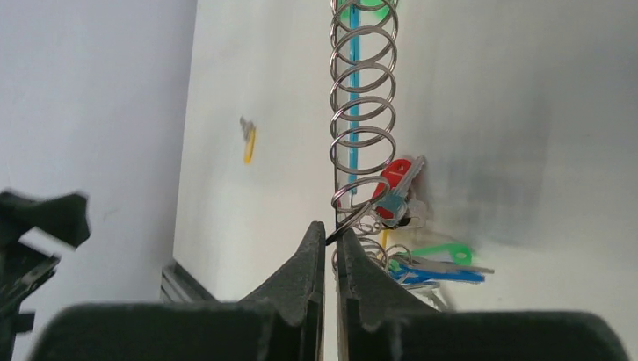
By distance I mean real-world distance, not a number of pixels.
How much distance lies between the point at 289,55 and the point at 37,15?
1.893 ft

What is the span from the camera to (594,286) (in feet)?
0.532

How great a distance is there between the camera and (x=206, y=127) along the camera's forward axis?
2.227 feet

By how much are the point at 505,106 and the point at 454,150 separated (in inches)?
1.57

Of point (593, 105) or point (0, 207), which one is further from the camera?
point (0, 207)

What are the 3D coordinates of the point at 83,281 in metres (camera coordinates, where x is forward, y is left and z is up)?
(0.774, 0.473, -0.204)

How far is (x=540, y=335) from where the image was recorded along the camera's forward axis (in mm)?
31

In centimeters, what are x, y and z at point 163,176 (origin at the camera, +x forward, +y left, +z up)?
(84.3, 34.1, 0.7)

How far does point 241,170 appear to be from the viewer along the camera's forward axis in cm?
52.6

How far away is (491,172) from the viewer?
21.0cm

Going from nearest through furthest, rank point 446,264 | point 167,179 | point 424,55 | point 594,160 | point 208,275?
point 594,160 < point 446,264 < point 424,55 < point 208,275 < point 167,179

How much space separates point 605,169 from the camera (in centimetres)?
16.3

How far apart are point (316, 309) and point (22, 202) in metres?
0.455

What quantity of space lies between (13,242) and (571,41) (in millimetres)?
501

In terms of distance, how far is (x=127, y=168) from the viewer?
80.6 cm

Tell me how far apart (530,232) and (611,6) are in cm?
11.2

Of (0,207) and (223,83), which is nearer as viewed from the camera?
(0,207)

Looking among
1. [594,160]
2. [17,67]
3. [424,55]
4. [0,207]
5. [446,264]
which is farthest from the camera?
[17,67]

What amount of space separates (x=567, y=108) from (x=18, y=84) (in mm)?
855

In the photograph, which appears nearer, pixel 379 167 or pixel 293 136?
pixel 379 167

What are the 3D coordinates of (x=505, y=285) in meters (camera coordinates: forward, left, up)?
(0.197, -0.101, -0.057)

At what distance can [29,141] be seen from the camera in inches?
28.17

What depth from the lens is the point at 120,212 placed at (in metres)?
0.802
